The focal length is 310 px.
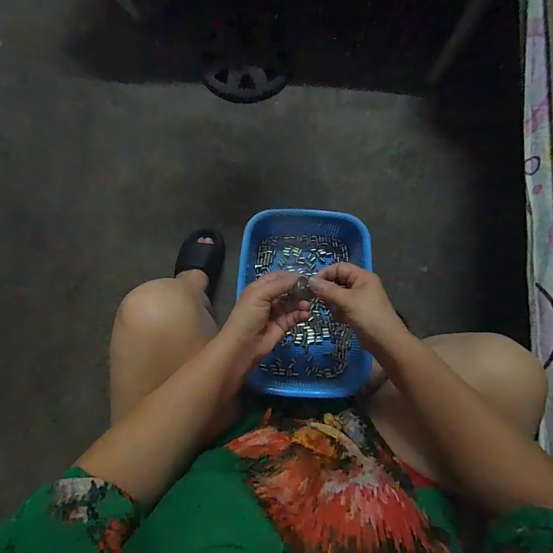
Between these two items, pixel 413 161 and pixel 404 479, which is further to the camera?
pixel 413 161

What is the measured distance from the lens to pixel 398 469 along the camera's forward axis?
15.25 inches

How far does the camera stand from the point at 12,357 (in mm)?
855

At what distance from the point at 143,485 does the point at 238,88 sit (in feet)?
3.32

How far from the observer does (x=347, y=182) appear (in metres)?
0.96

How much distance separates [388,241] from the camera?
36.72 inches

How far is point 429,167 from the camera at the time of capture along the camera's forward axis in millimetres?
884

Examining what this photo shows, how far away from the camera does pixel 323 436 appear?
0.41 m

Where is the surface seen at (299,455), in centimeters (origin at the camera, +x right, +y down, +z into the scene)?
(2.7, 20.4, 36.0)

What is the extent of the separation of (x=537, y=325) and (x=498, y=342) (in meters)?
0.15

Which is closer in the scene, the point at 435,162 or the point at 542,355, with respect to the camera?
the point at 542,355

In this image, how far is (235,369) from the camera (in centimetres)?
35.3

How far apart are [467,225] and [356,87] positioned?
0.53 meters

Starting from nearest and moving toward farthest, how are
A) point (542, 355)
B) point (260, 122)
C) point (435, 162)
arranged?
point (542, 355) → point (435, 162) → point (260, 122)

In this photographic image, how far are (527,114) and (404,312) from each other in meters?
0.53

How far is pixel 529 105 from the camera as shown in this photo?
52.2 centimetres

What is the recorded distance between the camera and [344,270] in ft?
1.27

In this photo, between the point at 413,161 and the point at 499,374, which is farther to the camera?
the point at 413,161

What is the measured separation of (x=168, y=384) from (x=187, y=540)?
0.17 metres

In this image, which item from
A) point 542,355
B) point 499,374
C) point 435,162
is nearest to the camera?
point 499,374

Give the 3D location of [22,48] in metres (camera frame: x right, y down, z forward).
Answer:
(-0.796, -0.715, 0.985)

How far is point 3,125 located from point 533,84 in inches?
51.85

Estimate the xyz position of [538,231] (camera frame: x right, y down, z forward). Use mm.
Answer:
(396, -68, 474)
